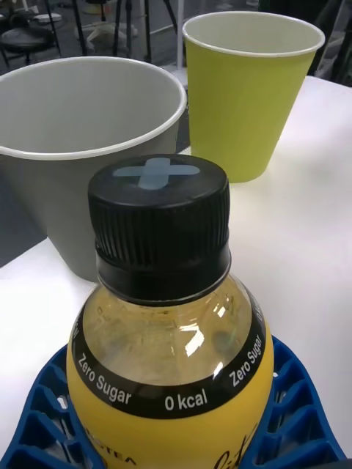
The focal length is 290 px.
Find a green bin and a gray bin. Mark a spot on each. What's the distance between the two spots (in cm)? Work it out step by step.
Green bin: at (246, 102), depth ~ 41.8 cm
Gray bin: at (72, 146), depth ~ 40.0 cm
Gap across the image ~ 25.7 cm
Depth gap = 41.8 - 40.0 = 1.8 cm
Total distance = sqrt(gap across the image**2 + depth gap**2) = sqrt(25.7**2 + 1.8**2) = 25.8 cm
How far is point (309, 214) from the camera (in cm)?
49.9
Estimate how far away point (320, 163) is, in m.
0.59
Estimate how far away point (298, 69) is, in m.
0.39
